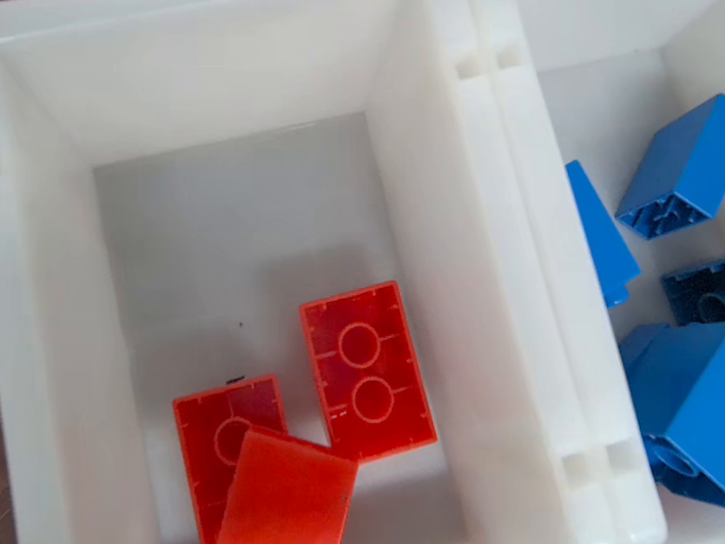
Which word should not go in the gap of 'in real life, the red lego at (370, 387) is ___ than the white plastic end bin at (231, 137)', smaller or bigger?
Bigger.

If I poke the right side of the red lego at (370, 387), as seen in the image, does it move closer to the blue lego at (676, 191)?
No.

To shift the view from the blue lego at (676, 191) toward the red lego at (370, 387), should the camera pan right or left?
Left.

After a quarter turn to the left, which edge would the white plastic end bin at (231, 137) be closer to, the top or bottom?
Bottom.

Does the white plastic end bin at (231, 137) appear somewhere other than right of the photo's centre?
Yes.

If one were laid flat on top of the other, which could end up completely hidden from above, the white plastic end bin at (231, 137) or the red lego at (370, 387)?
The red lego.

